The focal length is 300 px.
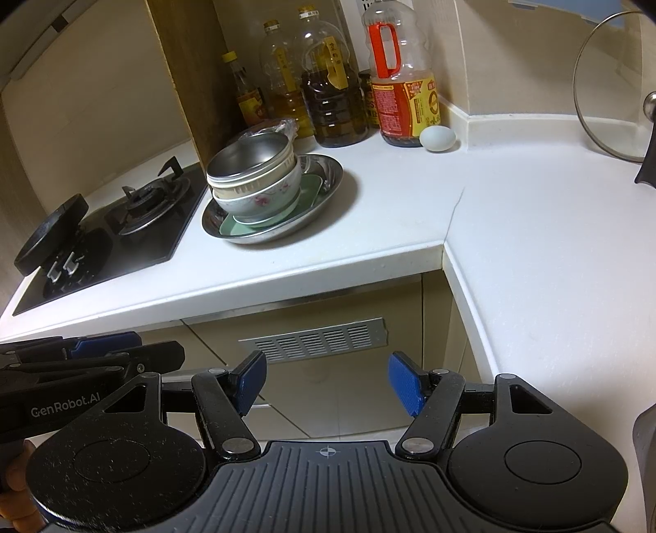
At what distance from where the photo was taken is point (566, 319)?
0.211 metres

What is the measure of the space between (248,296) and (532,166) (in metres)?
0.456

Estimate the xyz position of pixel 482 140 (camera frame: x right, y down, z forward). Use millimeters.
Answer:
(256, -235, 416)

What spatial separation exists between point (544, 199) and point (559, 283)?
151mm

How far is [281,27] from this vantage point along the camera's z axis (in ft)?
1.563

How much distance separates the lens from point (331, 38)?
39.9 cm

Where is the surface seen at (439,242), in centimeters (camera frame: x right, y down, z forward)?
(12.1, -4.6, 31.2)

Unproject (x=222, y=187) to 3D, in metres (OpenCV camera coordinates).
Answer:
(-0.124, -0.116, 0.340)

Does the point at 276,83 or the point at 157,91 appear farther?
the point at 157,91

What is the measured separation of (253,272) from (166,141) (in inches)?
27.78

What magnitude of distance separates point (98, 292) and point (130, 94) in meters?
0.626

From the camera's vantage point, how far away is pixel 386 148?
50.1 centimetres

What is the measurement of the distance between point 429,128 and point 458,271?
285 millimetres

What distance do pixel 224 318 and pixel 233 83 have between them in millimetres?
583

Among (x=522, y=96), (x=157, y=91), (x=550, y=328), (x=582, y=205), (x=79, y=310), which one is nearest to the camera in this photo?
(x=550, y=328)

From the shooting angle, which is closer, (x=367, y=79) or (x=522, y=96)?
(x=522, y=96)

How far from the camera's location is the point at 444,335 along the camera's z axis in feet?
1.566

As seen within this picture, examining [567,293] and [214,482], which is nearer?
[214,482]

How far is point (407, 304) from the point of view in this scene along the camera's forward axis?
414 mm

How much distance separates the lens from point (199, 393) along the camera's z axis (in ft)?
0.256

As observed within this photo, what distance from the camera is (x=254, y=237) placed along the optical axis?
36.4cm

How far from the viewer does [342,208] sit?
0.399 metres

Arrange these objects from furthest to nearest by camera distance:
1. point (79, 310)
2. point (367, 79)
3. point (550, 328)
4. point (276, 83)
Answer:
point (276, 83), point (367, 79), point (79, 310), point (550, 328)
